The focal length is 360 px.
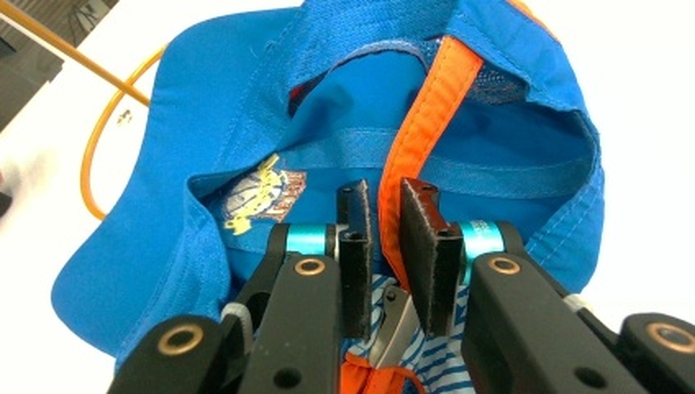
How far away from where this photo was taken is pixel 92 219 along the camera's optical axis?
0.771ft

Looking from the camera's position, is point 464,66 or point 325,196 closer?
point 464,66

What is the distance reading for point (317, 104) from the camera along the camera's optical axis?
15.3 cm

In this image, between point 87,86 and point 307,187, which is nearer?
point 307,187

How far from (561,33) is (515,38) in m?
0.074

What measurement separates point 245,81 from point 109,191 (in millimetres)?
138

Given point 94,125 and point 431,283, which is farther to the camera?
point 94,125

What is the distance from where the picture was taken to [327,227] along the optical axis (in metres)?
0.087

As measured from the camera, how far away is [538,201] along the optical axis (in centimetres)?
10.4

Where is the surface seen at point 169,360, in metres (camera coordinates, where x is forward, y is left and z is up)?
(0.050, 0.025, -0.023)

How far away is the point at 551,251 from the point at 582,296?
1.7cm

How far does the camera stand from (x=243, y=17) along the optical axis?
170 millimetres

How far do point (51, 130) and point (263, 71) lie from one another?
0.274m

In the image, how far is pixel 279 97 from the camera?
0.548 ft

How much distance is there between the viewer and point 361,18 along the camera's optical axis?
14.3cm

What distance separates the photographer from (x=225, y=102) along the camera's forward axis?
0.185 m

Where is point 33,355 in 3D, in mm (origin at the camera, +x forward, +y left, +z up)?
(203, 180, -91)
